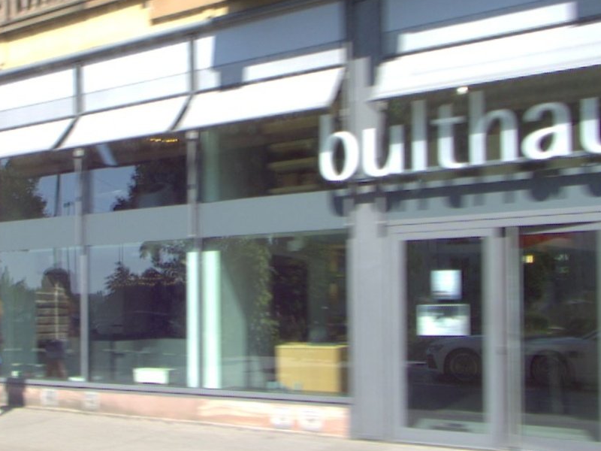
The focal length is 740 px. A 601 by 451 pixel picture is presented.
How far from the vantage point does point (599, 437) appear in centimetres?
878

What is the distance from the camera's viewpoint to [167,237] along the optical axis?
916 cm

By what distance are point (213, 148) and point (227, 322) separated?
208 cm

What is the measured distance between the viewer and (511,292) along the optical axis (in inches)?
296

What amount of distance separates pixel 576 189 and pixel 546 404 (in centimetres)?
489

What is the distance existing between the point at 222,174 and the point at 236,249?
0.96 meters

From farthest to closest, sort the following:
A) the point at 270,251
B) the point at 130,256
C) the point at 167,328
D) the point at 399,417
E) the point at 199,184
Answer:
1. the point at 167,328
2. the point at 130,256
3. the point at 270,251
4. the point at 199,184
5. the point at 399,417

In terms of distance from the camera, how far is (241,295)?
9.62 m

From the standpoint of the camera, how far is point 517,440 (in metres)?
7.60

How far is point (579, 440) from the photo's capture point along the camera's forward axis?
8550 mm

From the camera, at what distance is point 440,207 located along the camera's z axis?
805cm

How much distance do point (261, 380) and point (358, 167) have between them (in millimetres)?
3410

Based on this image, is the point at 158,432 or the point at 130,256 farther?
the point at 130,256

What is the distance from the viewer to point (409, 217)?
26.6ft

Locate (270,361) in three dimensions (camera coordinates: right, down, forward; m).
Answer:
(-0.42, 1.85, 10.51)

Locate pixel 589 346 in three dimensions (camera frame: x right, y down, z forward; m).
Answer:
(4.91, 2.08, 14.10)

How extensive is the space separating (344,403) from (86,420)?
324 cm

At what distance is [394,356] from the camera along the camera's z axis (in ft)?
26.3

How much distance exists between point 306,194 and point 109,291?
8.18 metres

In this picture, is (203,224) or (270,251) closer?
(203,224)

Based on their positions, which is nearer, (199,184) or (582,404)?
(199,184)

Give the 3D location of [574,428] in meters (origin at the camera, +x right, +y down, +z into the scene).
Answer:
(3.24, 2.39, 9.67)

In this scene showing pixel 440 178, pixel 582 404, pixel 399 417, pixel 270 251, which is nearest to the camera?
pixel 399 417
